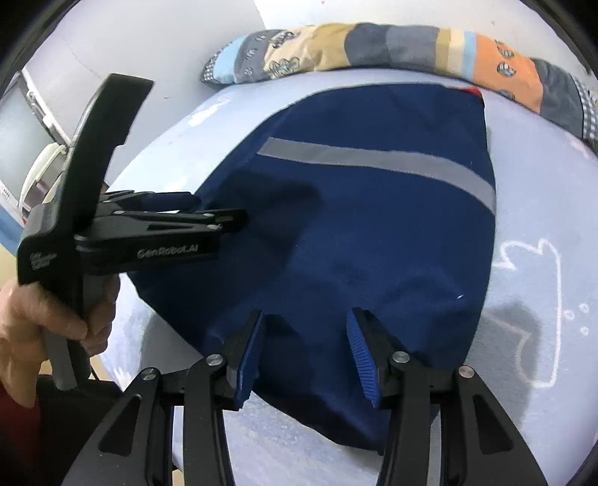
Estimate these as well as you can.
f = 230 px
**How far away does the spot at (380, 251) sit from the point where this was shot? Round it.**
5 inches from the camera.

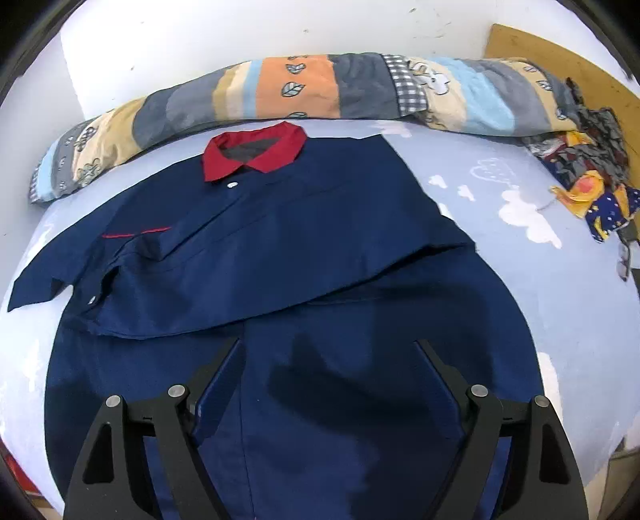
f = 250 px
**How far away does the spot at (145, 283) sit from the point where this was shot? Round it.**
8 inches from the camera.

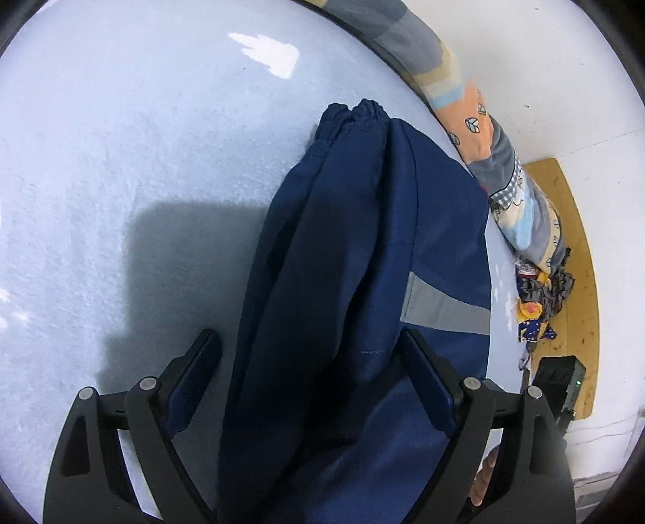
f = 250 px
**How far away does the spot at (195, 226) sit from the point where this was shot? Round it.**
4 inches from the camera.

